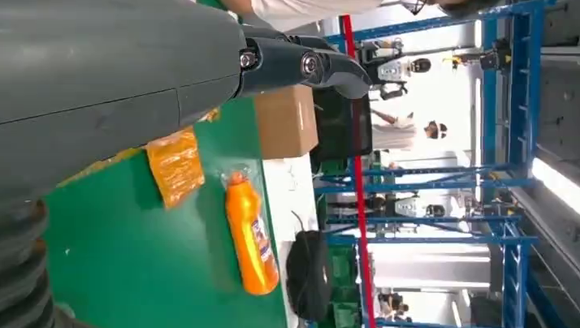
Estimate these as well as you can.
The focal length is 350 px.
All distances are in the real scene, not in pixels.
Q: How distant is the spot at column 266, row 103 from the spot at column 282, row 97?
A: 0.05 m
Q: Depth reading at the spot at column 283, row 96?
A: 0.92 m
Q: Depth to the spot at column 292, row 110, please.
A: 0.93 m
Q: Distance of the spot at column 79, row 305 relative to the spot at column 292, row 110?
A: 0.66 m
